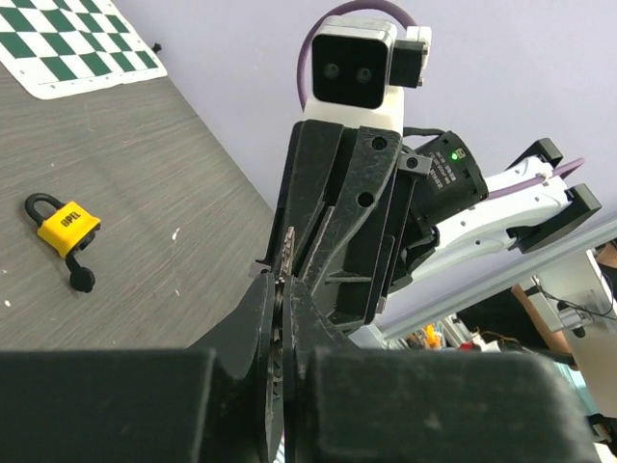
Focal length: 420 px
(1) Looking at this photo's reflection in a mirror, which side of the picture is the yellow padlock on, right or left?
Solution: right
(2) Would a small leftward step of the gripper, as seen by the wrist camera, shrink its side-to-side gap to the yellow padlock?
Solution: yes
